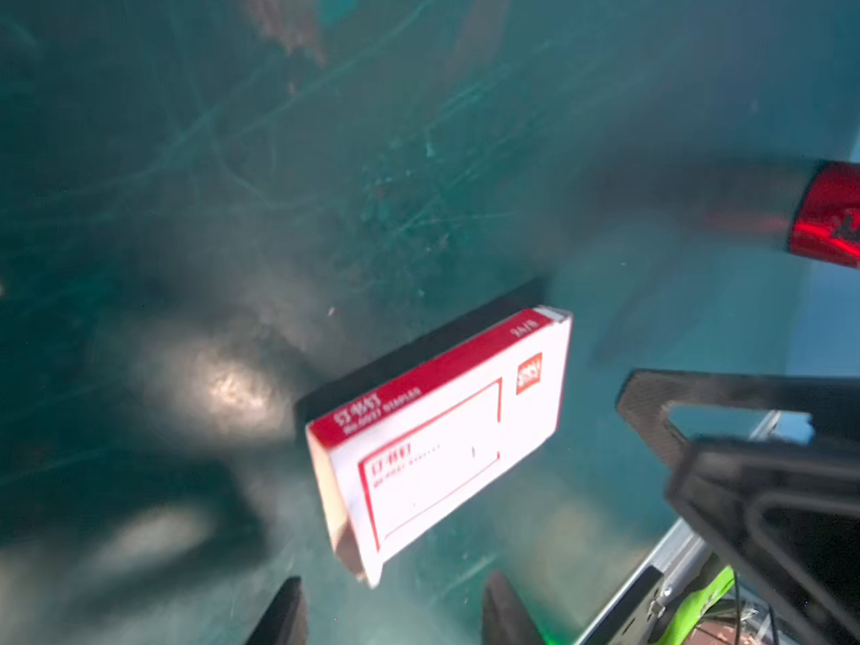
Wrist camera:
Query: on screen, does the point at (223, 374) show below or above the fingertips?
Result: above
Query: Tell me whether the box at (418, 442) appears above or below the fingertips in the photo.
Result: above
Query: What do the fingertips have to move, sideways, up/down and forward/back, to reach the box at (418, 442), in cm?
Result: right 0.7 cm, then up 2.4 cm, then forward 1.7 cm
